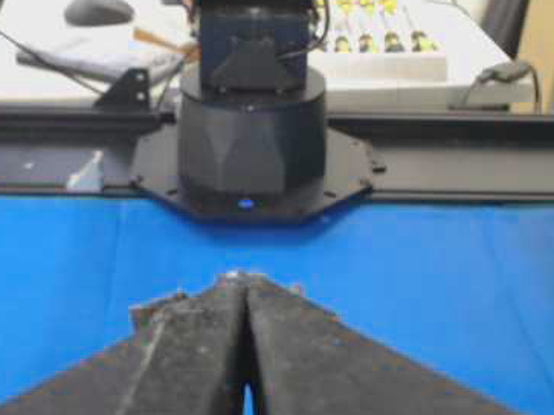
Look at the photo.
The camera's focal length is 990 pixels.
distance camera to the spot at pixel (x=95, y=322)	57.3 centimeters
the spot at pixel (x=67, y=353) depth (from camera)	54.6 centimeters
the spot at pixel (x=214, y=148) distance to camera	70.6 centimeters
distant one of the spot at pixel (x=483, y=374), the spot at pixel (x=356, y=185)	The spot at pixel (x=356, y=185)
